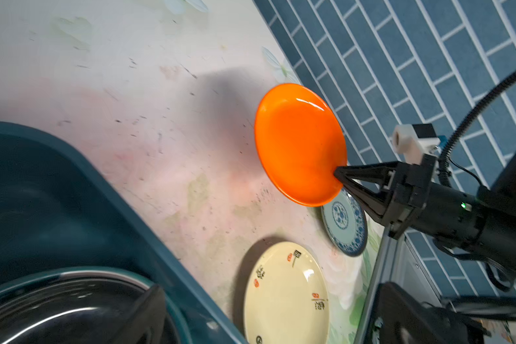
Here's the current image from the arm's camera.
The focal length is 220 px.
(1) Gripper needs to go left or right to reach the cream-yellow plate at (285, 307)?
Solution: Right.
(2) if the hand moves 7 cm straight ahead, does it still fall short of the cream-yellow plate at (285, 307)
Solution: Yes.
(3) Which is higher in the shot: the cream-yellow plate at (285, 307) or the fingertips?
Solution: The fingertips.
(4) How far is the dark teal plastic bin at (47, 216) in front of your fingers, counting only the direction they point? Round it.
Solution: 0.09 m.
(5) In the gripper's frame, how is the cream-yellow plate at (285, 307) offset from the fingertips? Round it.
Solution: 0.02 m to the right, 0.21 m down, 0.13 m forward.
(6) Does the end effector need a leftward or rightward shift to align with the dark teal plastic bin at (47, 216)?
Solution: Left.
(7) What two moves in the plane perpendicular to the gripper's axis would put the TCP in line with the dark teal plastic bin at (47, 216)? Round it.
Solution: 0.18 m to the left, 0.03 m down.
